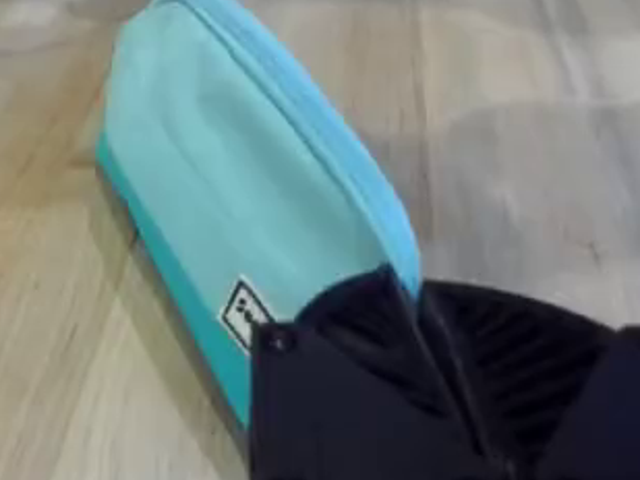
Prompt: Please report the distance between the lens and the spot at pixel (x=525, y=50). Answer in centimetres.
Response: Its depth is about 54.3 centimeters.

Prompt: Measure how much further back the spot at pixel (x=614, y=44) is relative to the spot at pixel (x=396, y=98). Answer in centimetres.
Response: By about 9.1 centimeters.

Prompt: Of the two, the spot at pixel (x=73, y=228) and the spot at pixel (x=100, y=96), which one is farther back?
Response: The spot at pixel (x=100, y=96) is the farther one.

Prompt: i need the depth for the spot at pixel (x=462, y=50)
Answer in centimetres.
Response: It's roughly 53.3 centimeters from the lens.

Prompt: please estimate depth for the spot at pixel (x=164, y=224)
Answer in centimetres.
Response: I'd estimate 27.6 centimeters.

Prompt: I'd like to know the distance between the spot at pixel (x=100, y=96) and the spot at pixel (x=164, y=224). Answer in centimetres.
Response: It comes to 19.1 centimeters.

